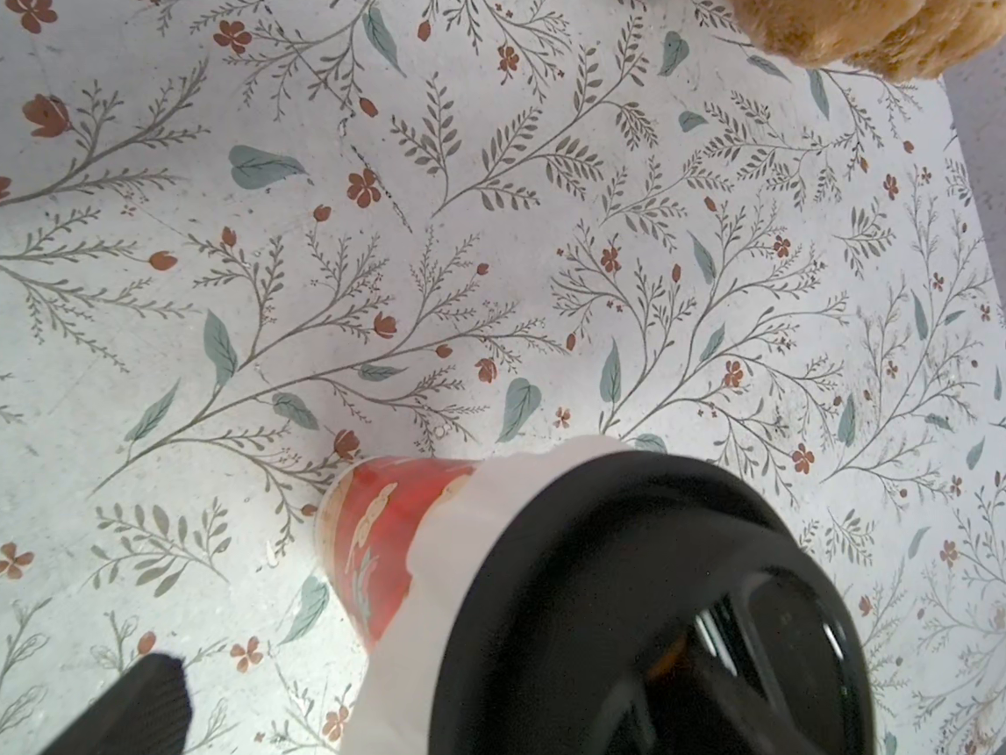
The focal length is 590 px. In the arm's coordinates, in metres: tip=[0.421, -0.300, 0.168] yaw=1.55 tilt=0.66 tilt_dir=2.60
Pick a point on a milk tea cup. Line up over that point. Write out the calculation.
Milk tea cup: pixel (376, 549)
Where the gripper would land: (438, 682)
Gap right in the image ≈ 0.013 m (measured parallel to the ground, though from here the point appears left of the landing spot)
Gap up in the image ≈ 0.000 m
Image right, in the arm's axes = (cos(yaw), sin(yaw)) = (cos(1.55), sin(1.55)) = (0.021, 1.000)
Image up, in the arm's axes = (-sin(yaw), cos(yaw)) = (-1.000, 0.021)
Move = gap right × image right + gap up × image up = 0.013 × (0.021, 1.000) + 0.000 × (-1.000, 0.021) = (0.000, 0.013) m
Goal = tip + move = (0.421, -0.300) + (0.000, 0.013) = (0.421, -0.287) m
Length of the move = √(0.000² + 0.013²) = 0.013 m
Lined up before the move (within 0.02 m)? 0.013 < 0.02, so yes
